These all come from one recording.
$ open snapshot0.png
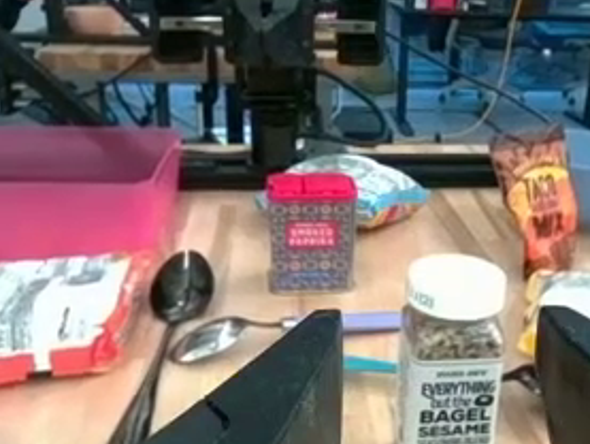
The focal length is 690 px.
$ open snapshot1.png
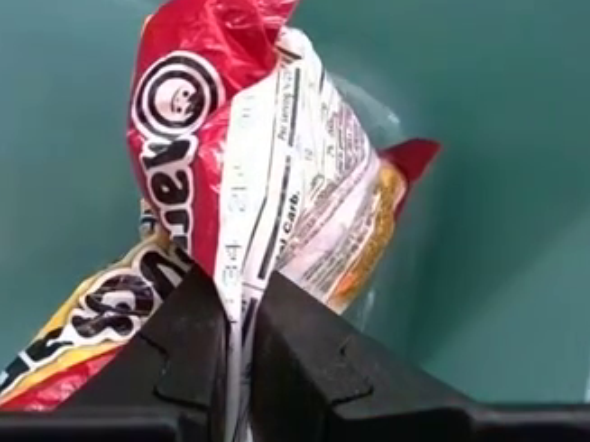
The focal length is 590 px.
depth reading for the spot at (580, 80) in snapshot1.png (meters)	0.16
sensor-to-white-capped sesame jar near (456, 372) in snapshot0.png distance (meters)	0.30
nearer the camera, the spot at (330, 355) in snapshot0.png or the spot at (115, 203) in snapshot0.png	spot at (330, 355) in snapshot0.png
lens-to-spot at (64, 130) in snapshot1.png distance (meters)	0.18
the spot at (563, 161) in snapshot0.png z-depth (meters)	0.54
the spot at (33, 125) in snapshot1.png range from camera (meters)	0.18
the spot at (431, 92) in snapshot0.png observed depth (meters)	4.76
